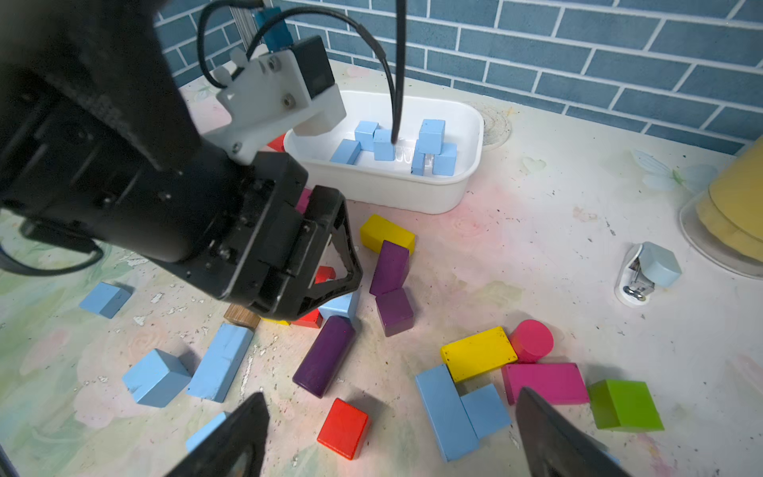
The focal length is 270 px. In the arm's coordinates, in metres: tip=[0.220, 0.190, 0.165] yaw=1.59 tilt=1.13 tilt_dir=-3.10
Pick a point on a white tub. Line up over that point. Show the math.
White tub: at (392, 194)
Going straight down, the gripper lands at: (396, 441)
Gap right in the image ~ 0.001 m
Gap up in the image ~ 0.235 m
Image right, in the arm's axes = (cos(yaw), sin(yaw)) = (cos(1.59), sin(1.59)) = (-0.019, 1.000)
Image up, in the arm's axes = (-sin(yaw), cos(yaw)) = (-1.000, -0.019)
Move = gap right * image right + gap up * image up = 0.001 * (-0.019, 1.000) + 0.235 * (-1.000, -0.019) = (-0.235, -0.003) m
Goal = tip + move = (0.220, 0.190) + (-0.235, -0.003) = (-0.015, 0.187) m
Distance to move = sqrt((-0.235)**2 + (-0.003)**2) = 0.235 m
Already lined up (within 0.02 m)? 0.235 >= 0.02, so no
